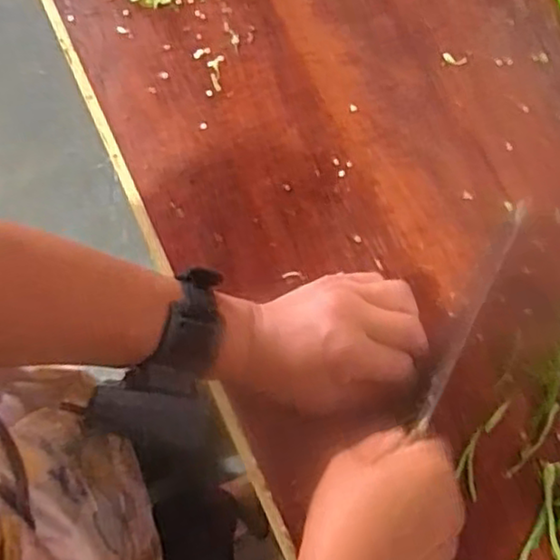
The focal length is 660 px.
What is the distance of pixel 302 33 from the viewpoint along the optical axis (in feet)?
1.619

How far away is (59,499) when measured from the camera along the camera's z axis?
1.222 ft

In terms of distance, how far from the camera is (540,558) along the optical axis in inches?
17.18

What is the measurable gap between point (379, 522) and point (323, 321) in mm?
123

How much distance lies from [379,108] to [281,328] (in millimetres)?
182

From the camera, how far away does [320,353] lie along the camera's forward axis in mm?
413

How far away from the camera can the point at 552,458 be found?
44.0cm

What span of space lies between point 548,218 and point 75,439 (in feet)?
1.140

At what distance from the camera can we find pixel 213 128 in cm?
49.2

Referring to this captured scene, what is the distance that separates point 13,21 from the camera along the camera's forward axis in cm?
127.5

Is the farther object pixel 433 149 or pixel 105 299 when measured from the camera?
pixel 433 149

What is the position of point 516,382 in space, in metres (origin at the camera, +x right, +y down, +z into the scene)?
(0.164, 0.068, 0.452)

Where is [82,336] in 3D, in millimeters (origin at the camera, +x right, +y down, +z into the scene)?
(-103, 27, 374)

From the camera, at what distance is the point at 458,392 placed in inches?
18.13

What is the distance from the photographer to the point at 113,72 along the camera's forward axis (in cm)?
50.6

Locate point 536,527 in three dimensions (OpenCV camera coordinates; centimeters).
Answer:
(16.9, 15.8, 43.9)

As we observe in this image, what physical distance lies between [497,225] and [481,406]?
0.128 meters

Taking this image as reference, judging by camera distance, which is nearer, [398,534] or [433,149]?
[398,534]

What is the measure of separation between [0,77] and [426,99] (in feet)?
3.464

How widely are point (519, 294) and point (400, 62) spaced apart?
0.193 m

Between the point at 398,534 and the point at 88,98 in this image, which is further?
the point at 88,98
